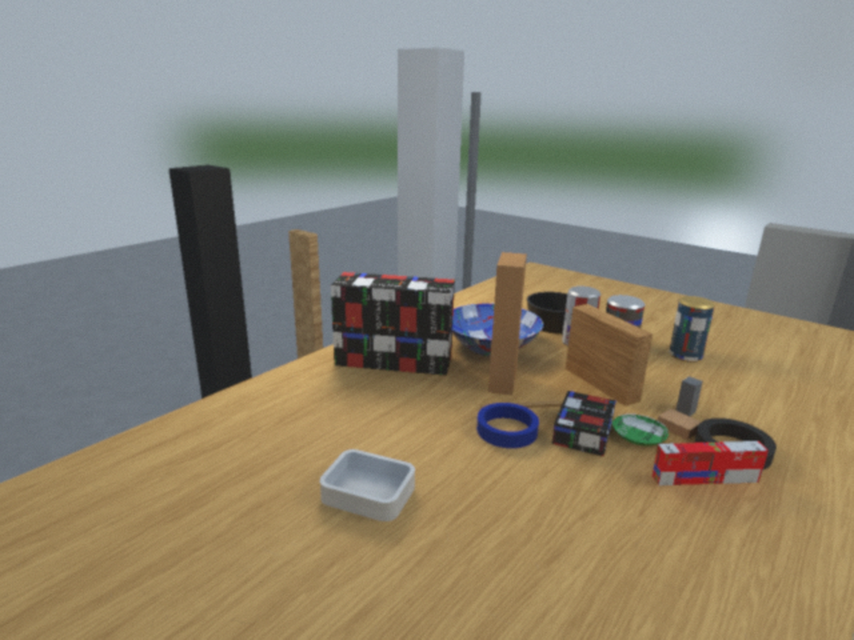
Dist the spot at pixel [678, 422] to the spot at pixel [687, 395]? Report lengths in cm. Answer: 6.4
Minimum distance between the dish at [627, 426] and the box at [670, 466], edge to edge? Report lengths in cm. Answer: 5.9
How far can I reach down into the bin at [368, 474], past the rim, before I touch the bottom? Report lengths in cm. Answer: 2.3
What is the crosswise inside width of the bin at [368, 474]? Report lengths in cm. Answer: 7.5
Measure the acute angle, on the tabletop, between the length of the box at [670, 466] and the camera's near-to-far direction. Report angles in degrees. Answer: 85
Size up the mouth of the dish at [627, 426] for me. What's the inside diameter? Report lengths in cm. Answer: 8.2
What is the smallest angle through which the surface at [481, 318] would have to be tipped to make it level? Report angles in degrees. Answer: 48
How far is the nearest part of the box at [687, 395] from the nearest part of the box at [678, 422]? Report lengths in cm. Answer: 2.6
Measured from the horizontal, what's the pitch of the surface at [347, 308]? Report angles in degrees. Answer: 90
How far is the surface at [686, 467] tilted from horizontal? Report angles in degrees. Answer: 90
